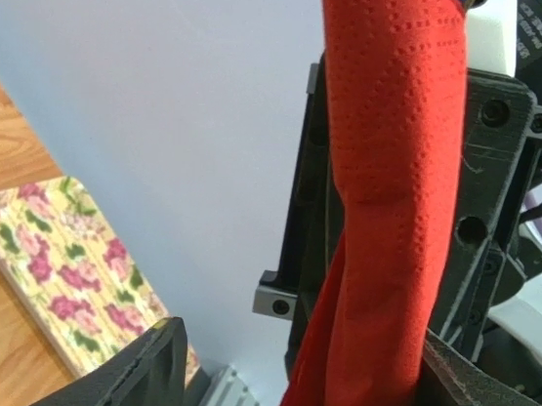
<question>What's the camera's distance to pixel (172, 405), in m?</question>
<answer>Estimated at 0.132 m.</answer>
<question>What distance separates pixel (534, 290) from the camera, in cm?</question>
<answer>The depth is 37.0 cm.</answer>
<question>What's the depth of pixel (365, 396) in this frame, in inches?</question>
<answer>Around 4.5 in.</answer>
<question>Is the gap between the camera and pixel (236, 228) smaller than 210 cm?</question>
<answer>Yes.</answer>
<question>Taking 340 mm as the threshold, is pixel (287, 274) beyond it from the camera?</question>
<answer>No.</answer>
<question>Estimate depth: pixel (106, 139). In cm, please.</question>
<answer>Looks like 89.3 cm.</answer>
